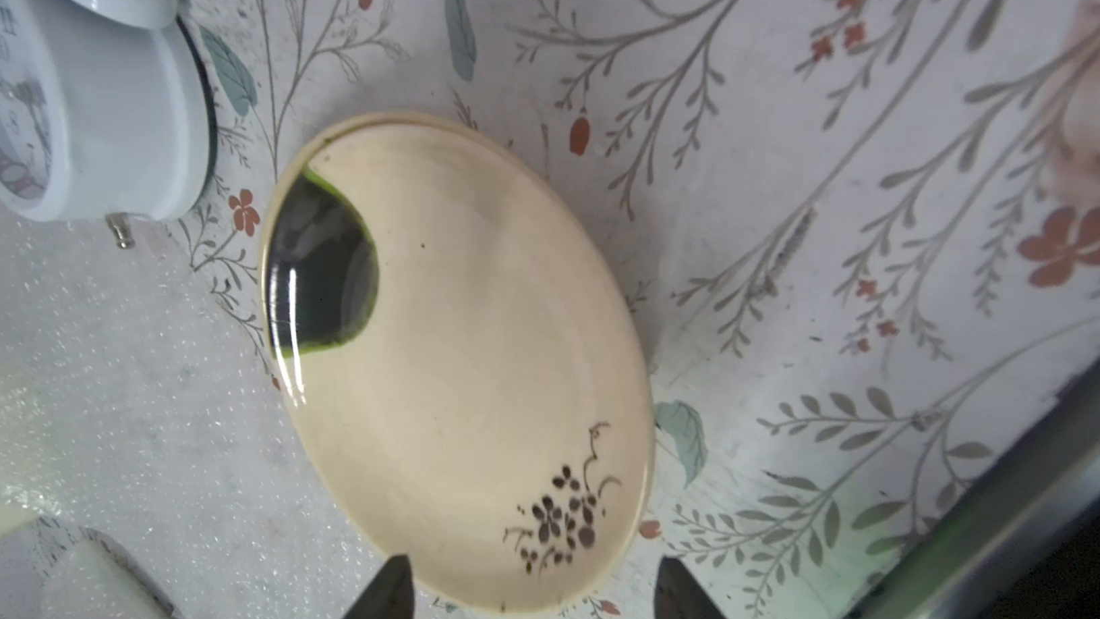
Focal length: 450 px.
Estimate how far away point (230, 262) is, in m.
0.207
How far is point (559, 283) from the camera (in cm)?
12.6
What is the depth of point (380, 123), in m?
0.128
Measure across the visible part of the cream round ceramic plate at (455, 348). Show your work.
Real size ~ 15.3 cm
Edges: (340, 125), (576, 598)
Apparent size = sqrt((576 - 340)**2 + (598 - 125)**2) = 529 px
